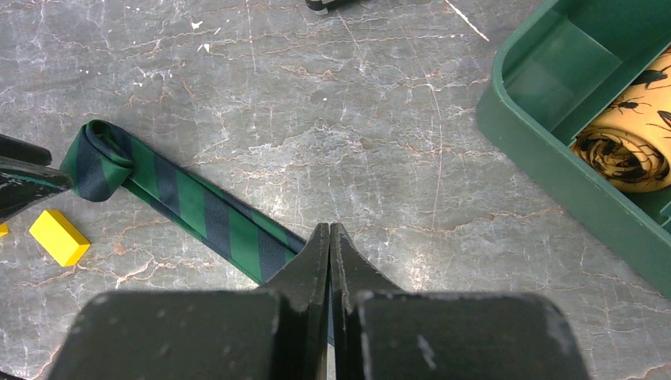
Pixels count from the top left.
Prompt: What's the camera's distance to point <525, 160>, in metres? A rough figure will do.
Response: approx. 0.24 metres

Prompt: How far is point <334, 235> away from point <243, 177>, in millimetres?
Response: approx. 186 millimetres

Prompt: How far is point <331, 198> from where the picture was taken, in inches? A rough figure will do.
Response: approx. 11 inches

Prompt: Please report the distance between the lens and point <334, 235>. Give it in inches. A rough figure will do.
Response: approx. 5 inches

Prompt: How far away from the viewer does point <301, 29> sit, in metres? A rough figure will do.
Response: approx. 0.30 metres

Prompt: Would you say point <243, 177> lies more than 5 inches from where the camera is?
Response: yes

